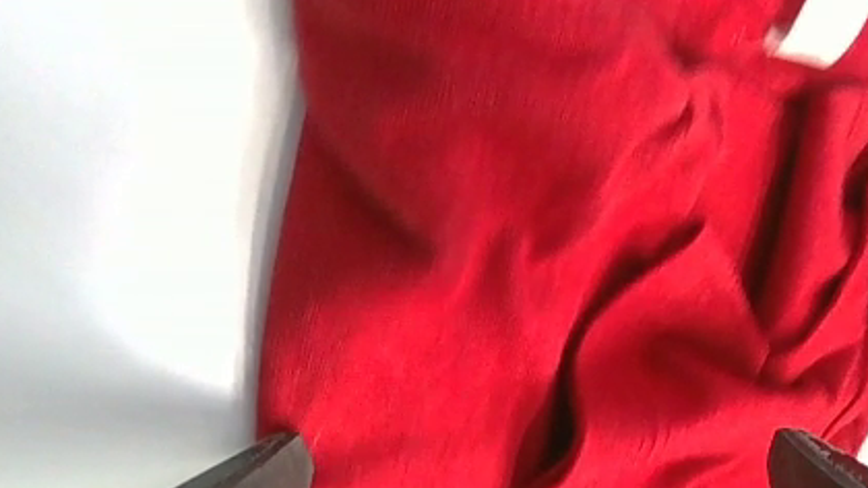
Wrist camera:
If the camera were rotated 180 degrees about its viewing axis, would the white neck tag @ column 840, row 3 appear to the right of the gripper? No.
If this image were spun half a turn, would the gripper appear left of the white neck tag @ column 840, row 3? No.
